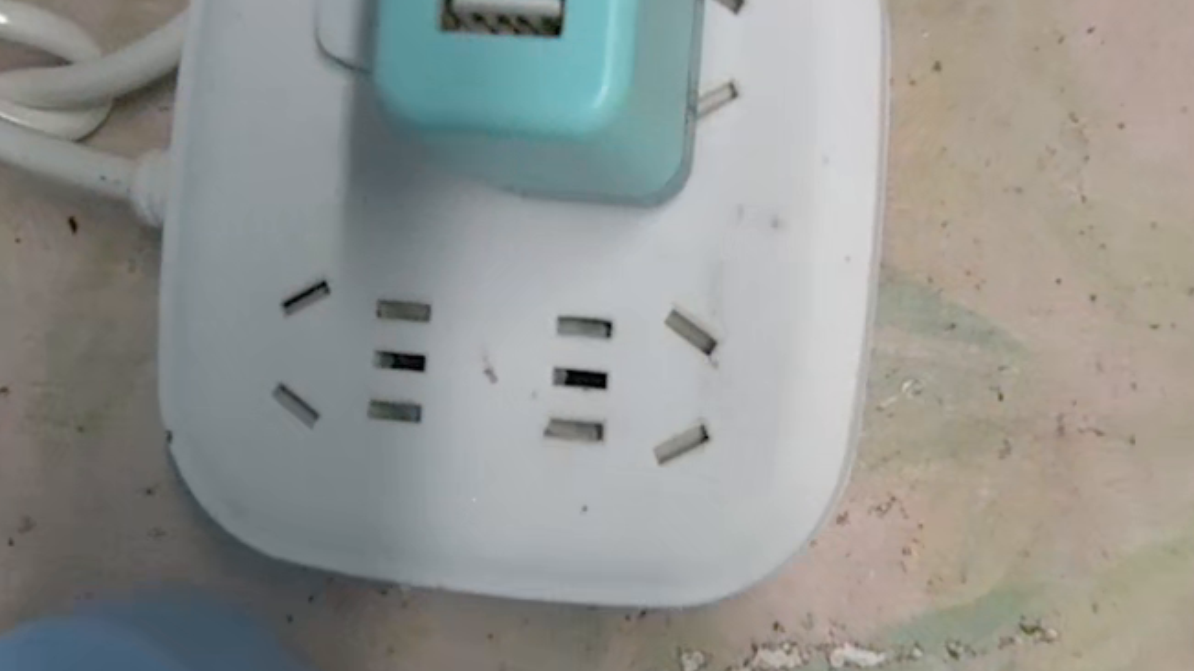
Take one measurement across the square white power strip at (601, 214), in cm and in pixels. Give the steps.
Actual size ≈ 9.5 cm
Edge pixels: (177, 180), (879, 237)
Size in the image = √((879 - 177)² + (237 - 180)²) = 704 px
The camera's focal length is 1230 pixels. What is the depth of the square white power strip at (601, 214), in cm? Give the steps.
Distance = focal length · actual size / size in the image = 1230 · 9.5 / 704 = 16.6 cm
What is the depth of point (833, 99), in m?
0.16
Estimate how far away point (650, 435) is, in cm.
15.8
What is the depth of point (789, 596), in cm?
18.5
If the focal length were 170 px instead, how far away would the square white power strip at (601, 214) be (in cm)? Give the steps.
Distance = focal length · actual size / size in the image = 170 · 9.5 / 704 = 2.3 cm
